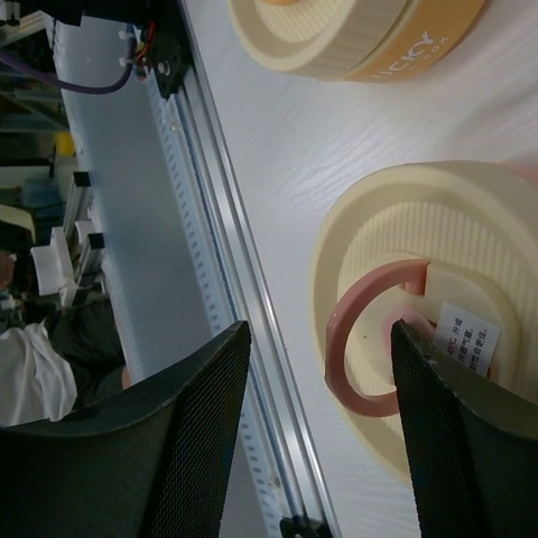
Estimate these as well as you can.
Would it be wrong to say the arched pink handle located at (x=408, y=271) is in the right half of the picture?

no

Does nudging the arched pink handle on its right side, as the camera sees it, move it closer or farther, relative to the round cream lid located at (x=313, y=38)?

closer

